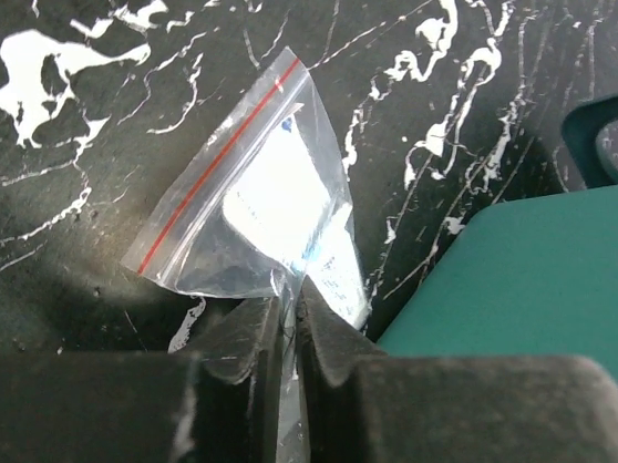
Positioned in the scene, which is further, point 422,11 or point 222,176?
point 422,11

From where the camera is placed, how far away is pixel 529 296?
6.52 inches

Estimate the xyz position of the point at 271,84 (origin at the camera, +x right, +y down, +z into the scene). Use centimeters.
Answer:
(-1.6, -6.3, 18.6)

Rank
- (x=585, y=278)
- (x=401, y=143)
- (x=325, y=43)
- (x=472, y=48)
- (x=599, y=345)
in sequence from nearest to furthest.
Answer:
(x=599, y=345) → (x=585, y=278) → (x=325, y=43) → (x=401, y=143) → (x=472, y=48)

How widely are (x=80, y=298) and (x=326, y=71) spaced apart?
0.472ft

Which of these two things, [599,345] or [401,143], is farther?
[401,143]

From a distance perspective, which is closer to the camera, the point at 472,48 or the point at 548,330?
the point at 548,330

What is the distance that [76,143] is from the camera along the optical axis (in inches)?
5.87

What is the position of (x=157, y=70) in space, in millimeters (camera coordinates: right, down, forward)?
(-59, -62, 165)

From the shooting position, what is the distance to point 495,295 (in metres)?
0.178

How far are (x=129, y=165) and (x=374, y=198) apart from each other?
0.376ft

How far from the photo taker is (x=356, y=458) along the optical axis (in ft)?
0.110

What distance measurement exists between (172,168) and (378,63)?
0.121 metres

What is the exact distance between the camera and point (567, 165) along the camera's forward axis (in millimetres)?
302

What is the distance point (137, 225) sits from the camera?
158 millimetres

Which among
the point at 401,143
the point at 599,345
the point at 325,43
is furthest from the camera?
the point at 401,143

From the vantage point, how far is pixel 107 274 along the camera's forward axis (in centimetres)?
15.2

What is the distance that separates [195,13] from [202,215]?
86mm

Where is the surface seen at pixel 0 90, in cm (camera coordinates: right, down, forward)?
(-10.2, -4.7, 13.8)

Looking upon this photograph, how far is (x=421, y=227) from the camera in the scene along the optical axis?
22.9 centimetres

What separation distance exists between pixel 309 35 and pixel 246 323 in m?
0.154

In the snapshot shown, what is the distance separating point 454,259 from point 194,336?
0.131 meters

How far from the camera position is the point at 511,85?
0.275 meters
